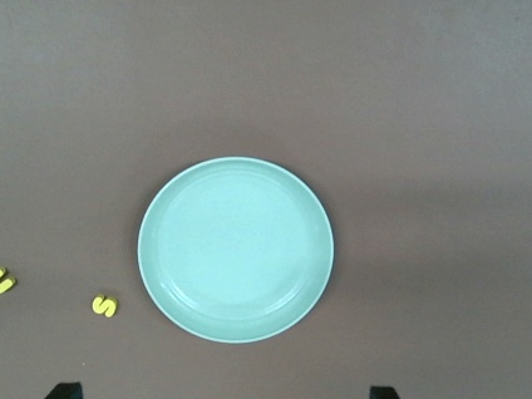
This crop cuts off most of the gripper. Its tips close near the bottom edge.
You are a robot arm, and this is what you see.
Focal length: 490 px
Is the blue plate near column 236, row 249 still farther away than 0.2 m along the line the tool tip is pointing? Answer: Yes
